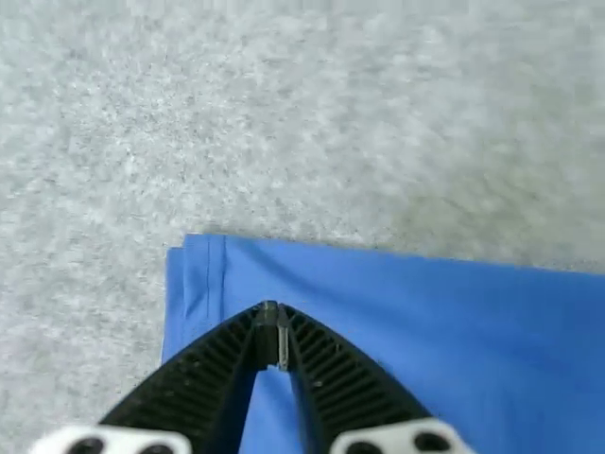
1. How far is the spot at pixel (484, 82) from me, looking through this camera?
a: 12.6 cm b: 20.3 cm
b
2. Could you work out the distance between the spot at pixel (484, 82) and the spot at pixel (512, 183)?
a: 31.9 cm b: 9.2 cm c: 17.1 cm d: 5.0 cm
d
3. Not the pixel distance, the real one: how far is the spot at pixel (39, 353) from the spot at pixel (335, 19)?
a: 21.7 cm b: 169.6 cm c: 43.1 cm d: 85.5 cm
a
4. Which one's nearer, the spot at pixel (214, 406) or the spot at pixel (512, 183)?
a: the spot at pixel (214, 406) b: the spot at pixel (512, 183)
a
5. Can you tell how far the spot at pixel (519, 228) is from the camera?
a: 21.0 cm b: 45.0 cm
a
6. Give me the range from the camera to the spot at pixel (335, 19).
a: 32.4 cm b: 20.0 cm
b
7. What depth does the camera see the spot at pixel (35, 154) at?
a: 20.7 cm b: 30.7 cm
a
8. Check: the spot at pixel (39, 353) nearer than 10 cm to camera?
a: No b: Yes
a
